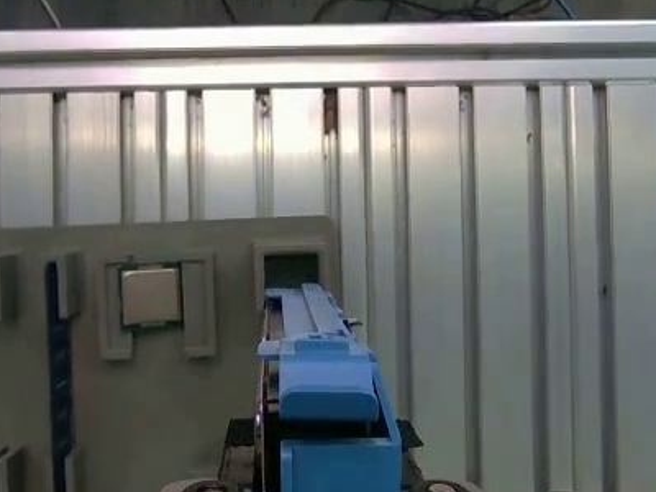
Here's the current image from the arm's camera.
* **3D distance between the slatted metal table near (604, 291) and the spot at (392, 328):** 130 mm.
